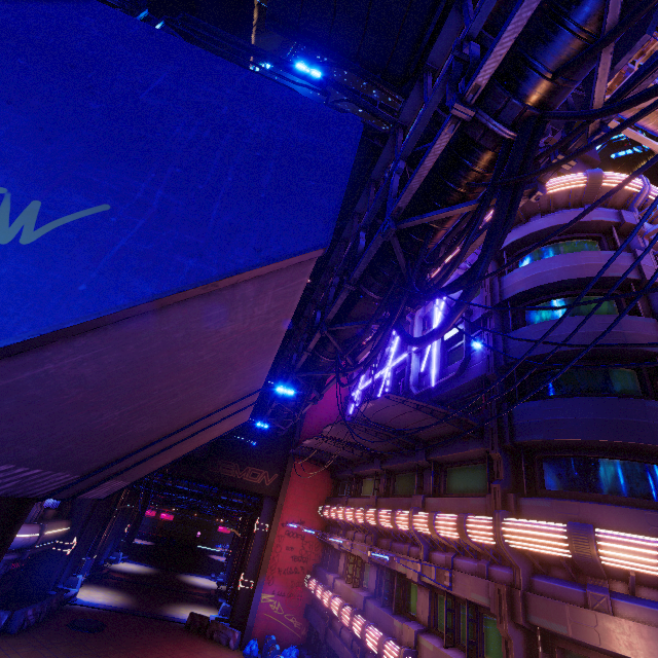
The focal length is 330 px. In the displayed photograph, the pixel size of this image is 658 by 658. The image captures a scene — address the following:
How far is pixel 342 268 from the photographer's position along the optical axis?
12.1 m

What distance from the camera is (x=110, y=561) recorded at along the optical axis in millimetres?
32812

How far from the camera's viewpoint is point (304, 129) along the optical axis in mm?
4586

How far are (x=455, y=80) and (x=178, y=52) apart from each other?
4.84m

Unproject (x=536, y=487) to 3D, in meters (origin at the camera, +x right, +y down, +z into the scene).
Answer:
(6.56, 5.03, 10.41)

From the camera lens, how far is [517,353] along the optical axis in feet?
40.7

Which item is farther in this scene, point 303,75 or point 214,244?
point 303,75

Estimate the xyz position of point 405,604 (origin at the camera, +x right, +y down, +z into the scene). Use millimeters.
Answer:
(3432, 12324, 14742)

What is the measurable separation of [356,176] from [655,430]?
39.0 ft

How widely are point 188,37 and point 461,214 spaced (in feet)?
215

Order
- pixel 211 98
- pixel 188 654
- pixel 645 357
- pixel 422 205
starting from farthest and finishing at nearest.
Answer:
1. pixel 188 654
2. pixel 645 357
3. pixel 422 205
4. pixel 211 98

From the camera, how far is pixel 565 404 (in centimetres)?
1034

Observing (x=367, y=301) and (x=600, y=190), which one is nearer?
(x=367, y=301)

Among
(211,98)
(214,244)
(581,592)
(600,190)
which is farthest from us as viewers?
(600,190)

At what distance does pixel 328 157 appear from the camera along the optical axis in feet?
14.6

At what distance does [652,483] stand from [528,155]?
9.83 meters

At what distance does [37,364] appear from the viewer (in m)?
2.87

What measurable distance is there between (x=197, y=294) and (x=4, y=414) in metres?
2.30

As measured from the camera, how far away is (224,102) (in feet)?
14.2

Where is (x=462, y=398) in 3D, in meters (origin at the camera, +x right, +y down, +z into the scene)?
(6.30, 3.28, 15.56)

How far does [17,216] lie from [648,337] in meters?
15.0

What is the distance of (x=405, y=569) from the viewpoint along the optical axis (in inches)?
569

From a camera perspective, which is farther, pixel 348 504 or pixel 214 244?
pixel 348 504
